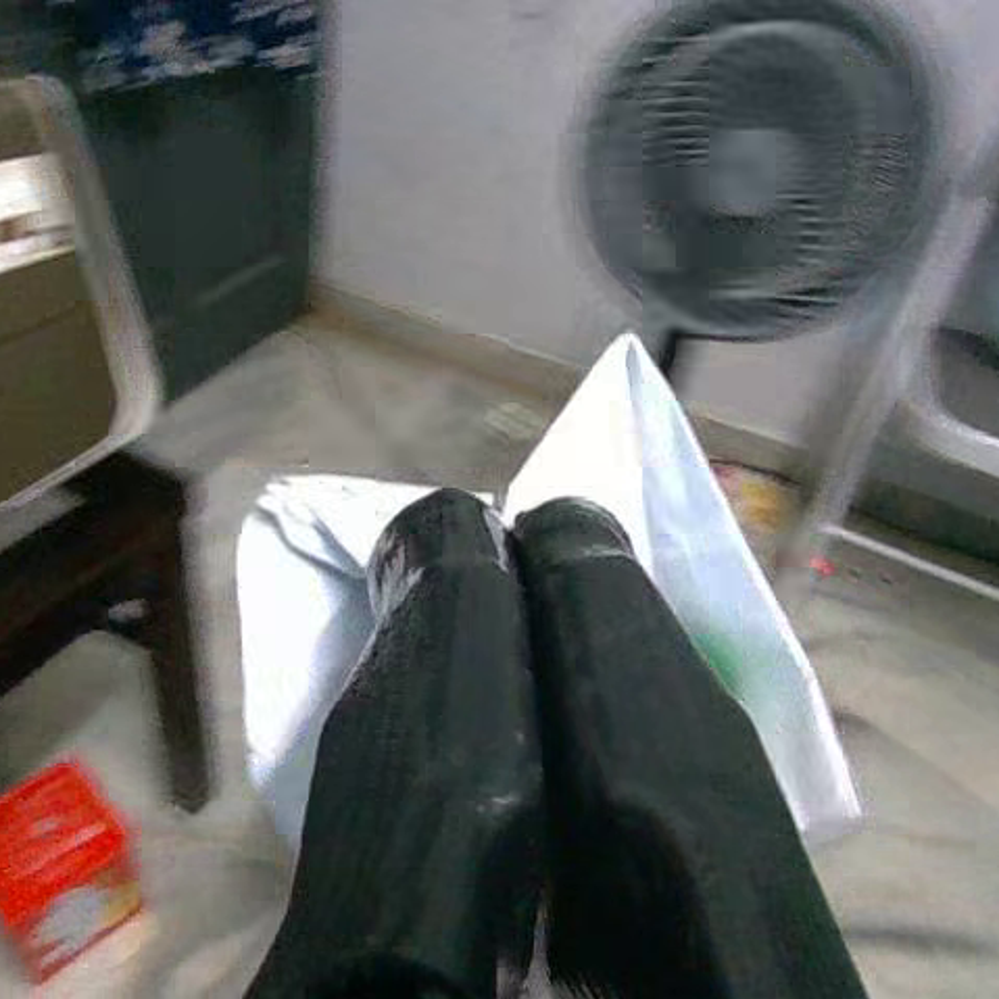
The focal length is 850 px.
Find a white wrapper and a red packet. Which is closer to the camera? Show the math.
White wrapper: pixel (672, 503), depth ≈ 12.2 cm
Red packet: pixel (49, 864), depth ≈ 71.1 cm
Compare the depths: 12.2 < 71.1
Closer: white wrapper
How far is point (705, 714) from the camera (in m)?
0.063
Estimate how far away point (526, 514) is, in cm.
10.0
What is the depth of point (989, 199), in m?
1.048
